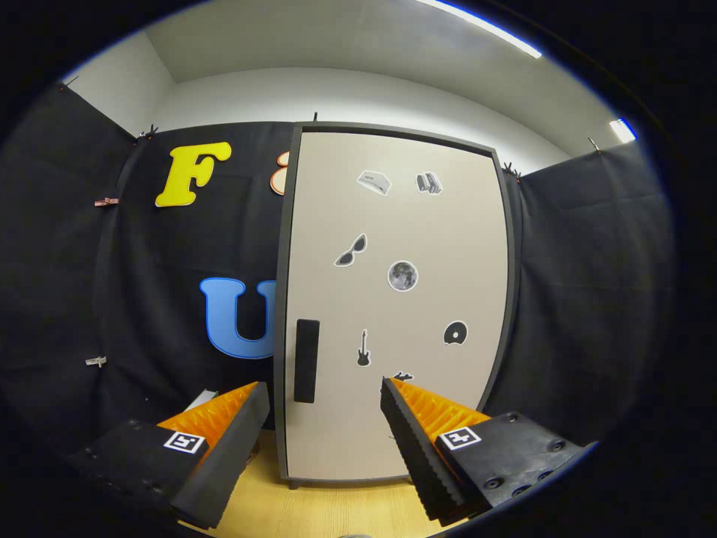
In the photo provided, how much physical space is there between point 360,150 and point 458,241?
0.217 metres

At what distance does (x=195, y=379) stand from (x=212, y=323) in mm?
258

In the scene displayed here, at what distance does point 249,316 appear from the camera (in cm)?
73.8

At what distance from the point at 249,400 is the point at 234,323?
2.333 ft

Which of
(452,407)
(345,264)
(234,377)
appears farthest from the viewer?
(234,377)

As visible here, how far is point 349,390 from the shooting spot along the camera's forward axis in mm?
307

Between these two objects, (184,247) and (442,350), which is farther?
(184,247)

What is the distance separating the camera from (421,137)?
356mm

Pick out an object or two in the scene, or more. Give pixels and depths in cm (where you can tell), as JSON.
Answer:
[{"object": "disc", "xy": [454, 333], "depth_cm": 33.1}, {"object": "cabinet", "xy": [396, 300], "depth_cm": 32.5}, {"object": "handle", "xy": [307, 361], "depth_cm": 30.5}, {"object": "guitar", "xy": [362, 351], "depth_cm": 31.4}, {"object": "wooden table", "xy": [319, 512]}]

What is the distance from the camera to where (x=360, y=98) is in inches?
41.53

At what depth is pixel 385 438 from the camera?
12.08 inches

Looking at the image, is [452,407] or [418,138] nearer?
[452,407]

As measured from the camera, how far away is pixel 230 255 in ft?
2.448

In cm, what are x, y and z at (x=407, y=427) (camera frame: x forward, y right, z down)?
(9.3, 2.7, 8.6)

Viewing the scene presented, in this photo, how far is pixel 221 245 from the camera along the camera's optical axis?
74.1cm

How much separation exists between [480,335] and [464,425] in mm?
291

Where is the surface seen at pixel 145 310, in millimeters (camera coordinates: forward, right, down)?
(618, -755, 165)

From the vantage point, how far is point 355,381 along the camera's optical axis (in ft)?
1.016
